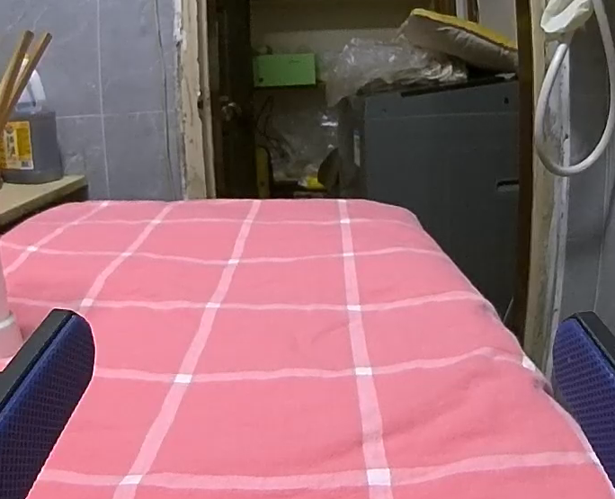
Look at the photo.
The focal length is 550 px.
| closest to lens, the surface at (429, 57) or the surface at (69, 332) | The surface at (69, 332) |
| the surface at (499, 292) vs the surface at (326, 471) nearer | The surface at (326, 471) |
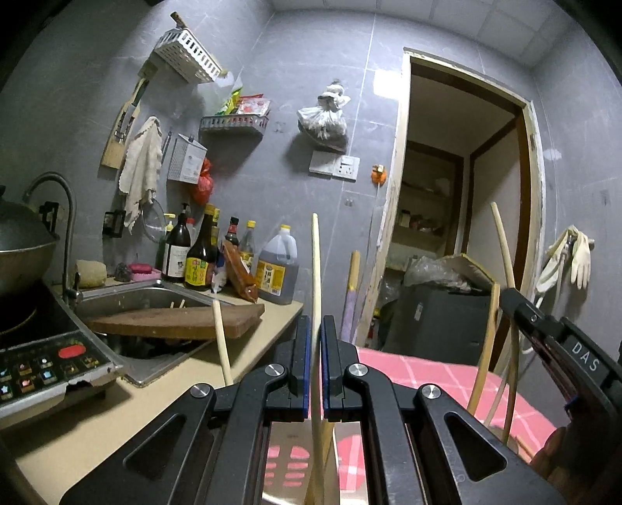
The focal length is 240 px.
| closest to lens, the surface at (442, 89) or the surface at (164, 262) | The surface at (164, 262) |
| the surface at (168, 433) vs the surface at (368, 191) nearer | The surface at (168, 433) |
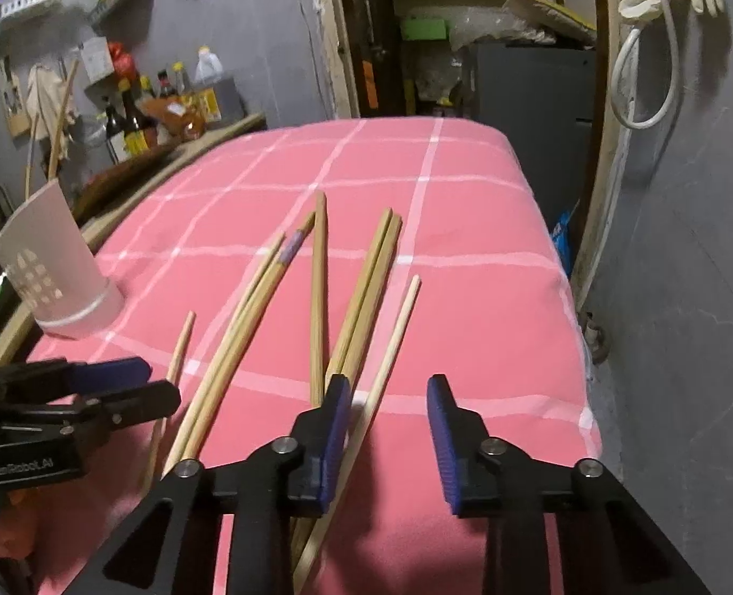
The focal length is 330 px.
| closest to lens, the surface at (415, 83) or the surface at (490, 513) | The surface at (490, 513) |
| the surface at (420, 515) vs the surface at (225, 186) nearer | The surface at (420, 515) |
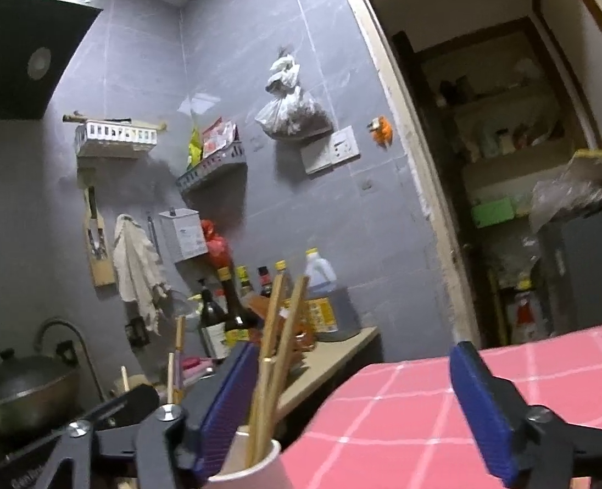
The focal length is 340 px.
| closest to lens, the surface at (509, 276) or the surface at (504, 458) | The surface at (504, 458) |
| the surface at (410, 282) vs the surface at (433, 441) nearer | The surface at (433, 441) |
